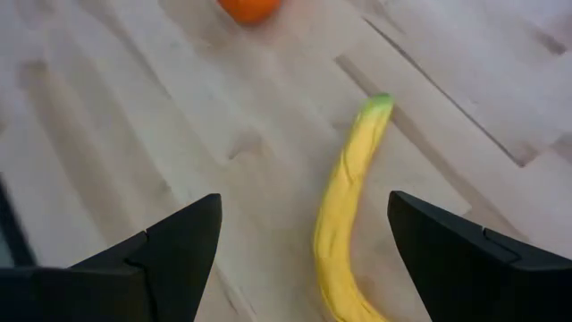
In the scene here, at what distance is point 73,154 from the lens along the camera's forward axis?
0.923 ft

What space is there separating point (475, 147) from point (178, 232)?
21.9 cm

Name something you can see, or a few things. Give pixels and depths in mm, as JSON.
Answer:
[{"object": "yellow banana", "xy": [348, 215], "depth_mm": 191}]

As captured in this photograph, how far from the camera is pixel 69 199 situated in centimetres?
27.2

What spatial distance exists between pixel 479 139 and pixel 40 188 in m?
0.389

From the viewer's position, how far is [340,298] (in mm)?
182

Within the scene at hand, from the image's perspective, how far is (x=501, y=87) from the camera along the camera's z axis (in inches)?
8.56

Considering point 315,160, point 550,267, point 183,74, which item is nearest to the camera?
point 550,267

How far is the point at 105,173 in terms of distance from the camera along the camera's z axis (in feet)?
0.886

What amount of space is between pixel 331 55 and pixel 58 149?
0.277 metres

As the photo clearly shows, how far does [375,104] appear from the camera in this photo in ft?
0.685

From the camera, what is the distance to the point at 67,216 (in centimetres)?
26.9

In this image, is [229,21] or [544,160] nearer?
[544,160]

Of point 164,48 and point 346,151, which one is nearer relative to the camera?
point 346,151

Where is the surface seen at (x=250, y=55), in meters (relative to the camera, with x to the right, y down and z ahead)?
(-0.030, -0.094, 0.264)

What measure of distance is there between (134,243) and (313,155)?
180mm

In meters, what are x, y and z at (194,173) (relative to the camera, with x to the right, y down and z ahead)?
(-0.078, 0.012, 0.253)

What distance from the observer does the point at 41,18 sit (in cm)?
32.6
